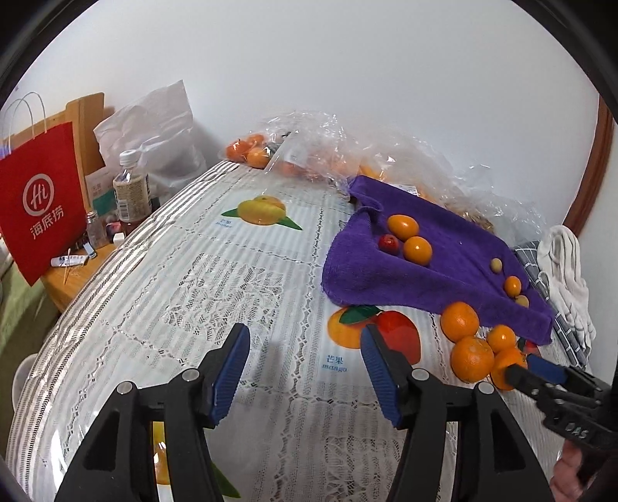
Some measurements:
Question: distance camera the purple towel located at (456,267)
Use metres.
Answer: The depth is 0.274 metres.

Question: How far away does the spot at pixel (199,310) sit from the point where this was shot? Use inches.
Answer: About 6.0 inches from the camera.

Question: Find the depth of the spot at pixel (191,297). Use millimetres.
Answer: Roughly 158 millimetres from the viewpoint.

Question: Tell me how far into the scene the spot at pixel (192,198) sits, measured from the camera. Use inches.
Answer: Estimated at 10.0 inches.

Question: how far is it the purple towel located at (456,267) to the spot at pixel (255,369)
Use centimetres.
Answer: Around 28.1 centimetres.

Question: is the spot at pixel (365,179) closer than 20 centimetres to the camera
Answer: No

